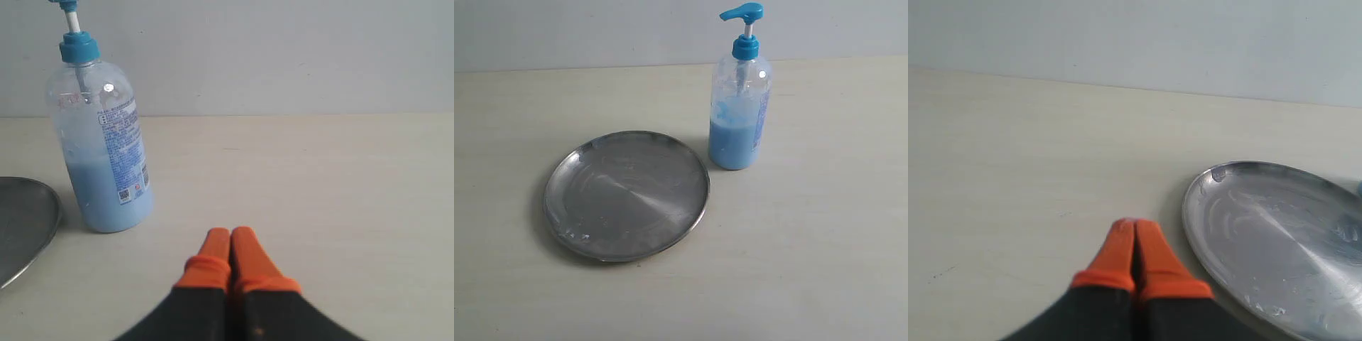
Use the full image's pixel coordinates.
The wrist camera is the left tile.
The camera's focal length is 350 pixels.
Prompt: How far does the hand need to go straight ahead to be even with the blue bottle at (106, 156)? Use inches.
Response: 9.7 inches

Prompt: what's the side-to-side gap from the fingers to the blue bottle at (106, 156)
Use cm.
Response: 12.5 centimeters left

